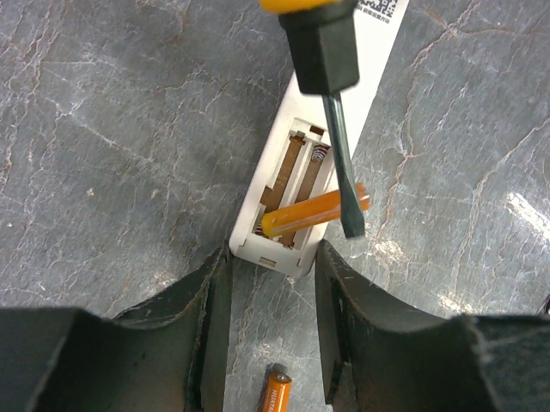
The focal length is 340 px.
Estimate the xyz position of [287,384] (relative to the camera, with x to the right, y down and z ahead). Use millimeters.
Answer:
(3, 80, 150)

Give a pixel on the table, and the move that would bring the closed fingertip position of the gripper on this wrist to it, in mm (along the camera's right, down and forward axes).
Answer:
[129, 129], offset (-63, -53, -5)

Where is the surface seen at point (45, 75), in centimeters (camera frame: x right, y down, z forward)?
(-9.7, -5.4, 13.9)

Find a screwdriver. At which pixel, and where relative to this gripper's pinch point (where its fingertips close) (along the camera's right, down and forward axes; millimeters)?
[339,154], offset (18, -33, -59)

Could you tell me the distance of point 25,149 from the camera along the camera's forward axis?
0.452ft

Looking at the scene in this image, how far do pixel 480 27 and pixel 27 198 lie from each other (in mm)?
230

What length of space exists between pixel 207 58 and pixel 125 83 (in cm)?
3.7

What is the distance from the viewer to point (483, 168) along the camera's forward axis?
17.5 centimetres

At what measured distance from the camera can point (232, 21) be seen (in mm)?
152

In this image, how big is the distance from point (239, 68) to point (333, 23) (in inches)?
4.06

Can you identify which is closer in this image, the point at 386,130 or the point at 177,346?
the point at 177,346

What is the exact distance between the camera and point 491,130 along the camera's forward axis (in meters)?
0.176

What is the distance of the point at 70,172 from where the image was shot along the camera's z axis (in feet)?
0.462

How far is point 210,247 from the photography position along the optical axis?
15.1cm

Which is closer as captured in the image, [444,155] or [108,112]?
[108,112]

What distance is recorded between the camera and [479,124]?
174mm

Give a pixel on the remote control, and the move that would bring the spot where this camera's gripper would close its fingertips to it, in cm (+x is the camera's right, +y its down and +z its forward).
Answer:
(374, 73), offset (4.1, -7.4, -1.2)

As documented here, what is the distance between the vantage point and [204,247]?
0.495 ft

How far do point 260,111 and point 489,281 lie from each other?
14.7cm

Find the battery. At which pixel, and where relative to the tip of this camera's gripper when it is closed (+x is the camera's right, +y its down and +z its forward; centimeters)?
[309,215], offset (1.3, -1.6, -2.2)

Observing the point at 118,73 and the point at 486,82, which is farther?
the point at 486,82
